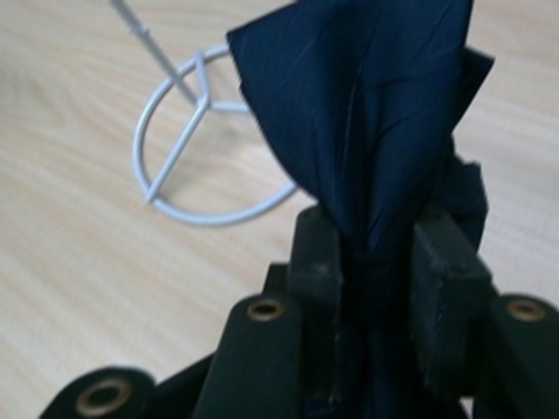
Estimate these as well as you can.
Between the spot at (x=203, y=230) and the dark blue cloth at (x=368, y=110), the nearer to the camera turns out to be the dark blue cloth at (x=368, y=110).
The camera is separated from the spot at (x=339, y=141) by 9 centimetres.
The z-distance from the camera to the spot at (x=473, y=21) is 27 centimetres.
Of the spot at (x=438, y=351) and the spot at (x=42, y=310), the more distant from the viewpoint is the spot at (x=42, y=310).
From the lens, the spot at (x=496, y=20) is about 27 centimetres away.
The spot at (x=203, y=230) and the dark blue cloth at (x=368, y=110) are 20 centimetres apart.
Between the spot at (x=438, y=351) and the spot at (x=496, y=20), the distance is 26 centimetres.
